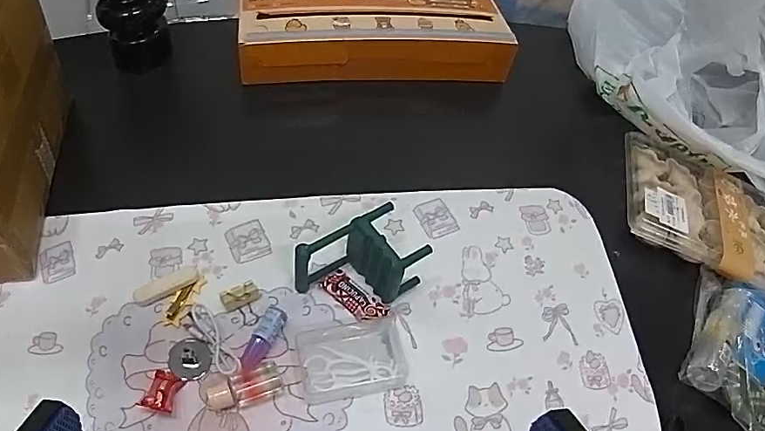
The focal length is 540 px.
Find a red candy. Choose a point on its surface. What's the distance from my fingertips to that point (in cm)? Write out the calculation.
Where the fingertips would meet: at (306, 403), depth ~ 12.9 cm
Red candy: at (341, 288), depth ~ 46.8 cm
Ahead = object depth - fingertip depth = 46.8 - 12.9 = 33.9 cm
Right of the fingertips ~ 3.3 cm
Down from the fingertips ~ -0.8 cm
Total distance = sqrt(ahead**2 + right**2 + down**2) = sqrt(33.9**2 + 3.3**2 + (-0.8)**2) = 34.1 cm
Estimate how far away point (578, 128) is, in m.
0.599
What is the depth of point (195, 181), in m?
0.545
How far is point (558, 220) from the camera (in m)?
0.523
